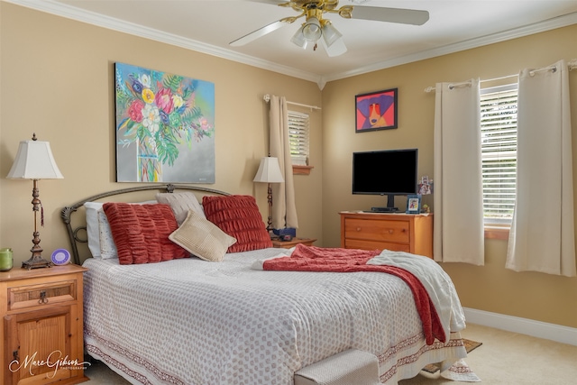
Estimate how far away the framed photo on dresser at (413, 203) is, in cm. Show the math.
Endpoints: (413, 194), (413, 213)
True size ≈ 18.6 cm
Apparent size = 213 − 194 = 19 px
Focal length ≈ 430 px
Depth = focal length × true size ÷ apparent size = 430 × 18.6 ÷ 19 = 420.9 cm
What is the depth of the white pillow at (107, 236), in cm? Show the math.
Endpoints: (102, 208), (107, 259)
True size ≈ 36.7 cm
Apparent size = √((107 − 102)² + (259 − 208)²) = 51 px
Depth = focal length × true size ÷ apparent size = 430 × 36.7 ÷ 51 = 309.4 cm
